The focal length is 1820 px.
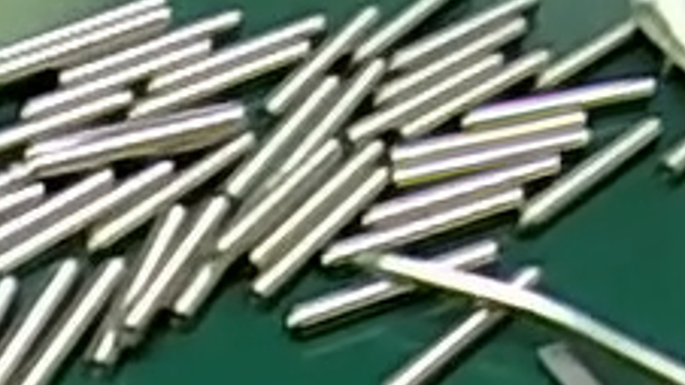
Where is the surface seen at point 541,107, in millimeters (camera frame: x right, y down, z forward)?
(57, -25, 528)

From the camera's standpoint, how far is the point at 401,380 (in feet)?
1.440

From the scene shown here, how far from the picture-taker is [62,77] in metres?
0.528

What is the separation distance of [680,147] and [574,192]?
0.041 meters

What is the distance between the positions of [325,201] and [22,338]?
0.089 m

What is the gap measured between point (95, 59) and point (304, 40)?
0.060 meters

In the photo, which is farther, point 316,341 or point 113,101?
point 113,101

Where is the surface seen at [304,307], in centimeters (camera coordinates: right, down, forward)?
(-0.9, 2.9, 46.1)

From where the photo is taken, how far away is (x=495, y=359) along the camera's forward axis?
45.1 centimetres

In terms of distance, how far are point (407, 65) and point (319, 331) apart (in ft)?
0.355

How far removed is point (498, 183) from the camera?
1.622ft

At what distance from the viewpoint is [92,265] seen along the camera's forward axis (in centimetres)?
47.3

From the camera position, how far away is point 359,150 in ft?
1.665

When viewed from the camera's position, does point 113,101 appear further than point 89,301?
Yes

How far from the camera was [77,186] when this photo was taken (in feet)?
1.618

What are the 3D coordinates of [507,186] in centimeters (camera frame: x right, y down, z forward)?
(4.5, -0.2, 49.4)

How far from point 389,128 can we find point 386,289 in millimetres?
67

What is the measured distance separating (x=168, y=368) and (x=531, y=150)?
123 mm

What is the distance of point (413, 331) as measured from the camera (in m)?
0.462

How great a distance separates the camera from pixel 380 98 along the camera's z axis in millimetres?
525

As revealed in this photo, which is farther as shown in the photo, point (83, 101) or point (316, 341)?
point (83, 101)
